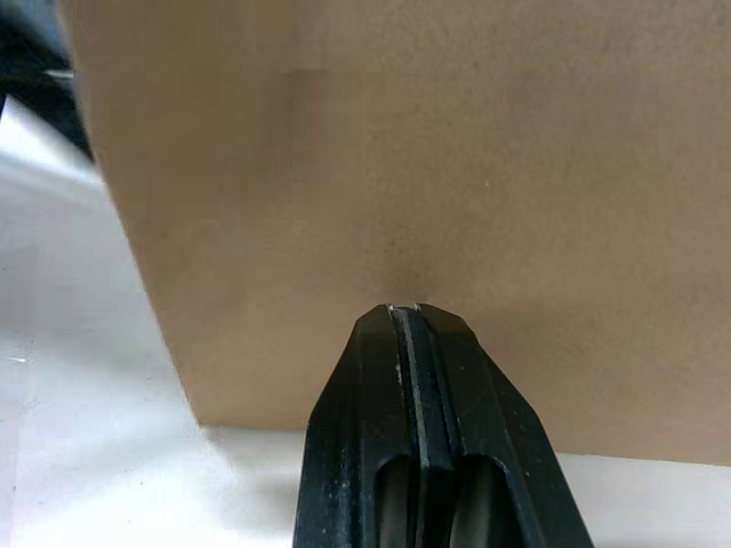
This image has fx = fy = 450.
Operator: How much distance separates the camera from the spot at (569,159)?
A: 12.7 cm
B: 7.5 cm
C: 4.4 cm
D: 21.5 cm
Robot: B: 7.5 cm
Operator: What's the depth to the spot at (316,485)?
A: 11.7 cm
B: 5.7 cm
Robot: B: 5.7 cm
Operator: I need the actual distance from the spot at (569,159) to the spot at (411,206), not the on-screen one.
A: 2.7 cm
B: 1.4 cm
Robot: A: 2.7 cm
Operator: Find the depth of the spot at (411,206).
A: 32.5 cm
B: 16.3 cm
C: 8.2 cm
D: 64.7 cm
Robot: C: 8.2 cm
